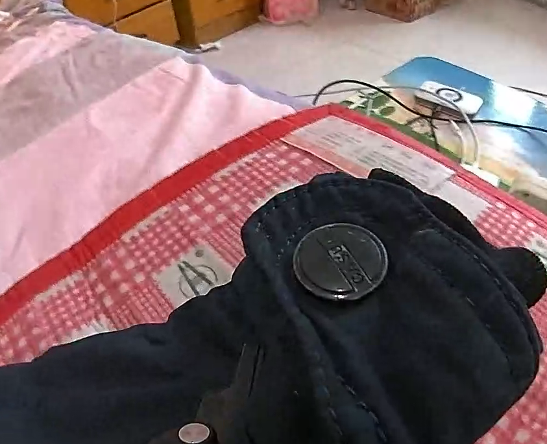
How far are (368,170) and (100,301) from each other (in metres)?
0.201

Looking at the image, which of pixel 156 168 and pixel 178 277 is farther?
pixel 156 168

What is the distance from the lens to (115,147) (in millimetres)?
341

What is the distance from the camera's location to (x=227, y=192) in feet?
0.912

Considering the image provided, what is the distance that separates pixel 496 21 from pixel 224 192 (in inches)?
87.16

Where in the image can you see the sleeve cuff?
(392, 322)

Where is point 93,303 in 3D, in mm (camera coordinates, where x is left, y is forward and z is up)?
(112, 225, -48)

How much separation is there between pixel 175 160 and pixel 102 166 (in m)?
0.070

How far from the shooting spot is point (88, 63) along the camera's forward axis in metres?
0.520

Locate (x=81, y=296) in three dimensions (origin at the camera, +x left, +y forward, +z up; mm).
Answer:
(123, 229, -45)

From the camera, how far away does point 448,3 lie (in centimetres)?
189.4

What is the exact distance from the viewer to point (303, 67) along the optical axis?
54.16 inches

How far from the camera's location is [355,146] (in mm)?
301

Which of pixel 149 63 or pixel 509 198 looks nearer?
pixel 509 198

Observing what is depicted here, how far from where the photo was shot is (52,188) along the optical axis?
31.3 centimetres

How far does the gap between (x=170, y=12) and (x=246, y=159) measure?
1.394 metres

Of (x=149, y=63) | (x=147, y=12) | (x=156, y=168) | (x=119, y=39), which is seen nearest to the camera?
(x=156, y=168)

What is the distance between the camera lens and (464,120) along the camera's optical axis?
1.655 ft
